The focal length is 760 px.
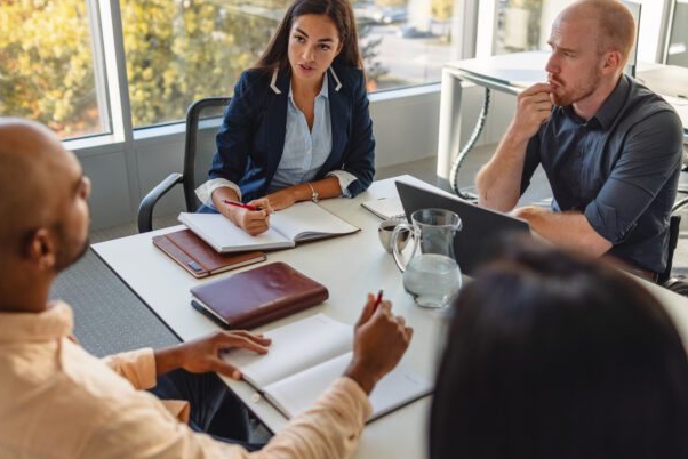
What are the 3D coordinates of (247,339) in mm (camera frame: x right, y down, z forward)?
(-180, 207, 1448)

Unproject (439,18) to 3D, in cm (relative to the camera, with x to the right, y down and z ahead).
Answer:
(60, -133, 479)

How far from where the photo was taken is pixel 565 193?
2.28 m

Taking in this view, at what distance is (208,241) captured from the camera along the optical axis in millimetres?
1894

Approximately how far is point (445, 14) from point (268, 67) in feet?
8.79

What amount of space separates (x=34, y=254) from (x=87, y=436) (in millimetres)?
227

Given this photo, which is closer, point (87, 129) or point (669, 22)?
point (87, 129)

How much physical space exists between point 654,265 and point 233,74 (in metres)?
2.61

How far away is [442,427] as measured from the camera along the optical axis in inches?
24.3

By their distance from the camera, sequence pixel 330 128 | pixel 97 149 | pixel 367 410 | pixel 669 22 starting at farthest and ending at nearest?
1. pixel 669 22
2. pixel 97 149
3. pixel 330 128
4. pixel 367 410

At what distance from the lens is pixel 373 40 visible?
4577 mm

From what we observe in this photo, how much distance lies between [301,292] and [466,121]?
3561mm

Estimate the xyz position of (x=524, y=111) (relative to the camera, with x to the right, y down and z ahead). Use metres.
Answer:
(0.53, -0.35, 2.23)

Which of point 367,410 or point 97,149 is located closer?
point 367,410

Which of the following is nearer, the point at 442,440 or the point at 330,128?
the point at 442,440

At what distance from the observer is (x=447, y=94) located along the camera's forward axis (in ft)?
13.6

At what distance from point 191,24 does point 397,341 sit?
9.66 ft

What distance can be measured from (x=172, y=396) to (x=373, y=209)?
77 centimetres

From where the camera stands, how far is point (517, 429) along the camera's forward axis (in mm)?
565

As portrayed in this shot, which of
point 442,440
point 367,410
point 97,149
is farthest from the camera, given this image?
point 97,149

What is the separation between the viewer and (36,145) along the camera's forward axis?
947 mm

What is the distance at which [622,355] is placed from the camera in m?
0.55

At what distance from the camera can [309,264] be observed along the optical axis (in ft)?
6.03
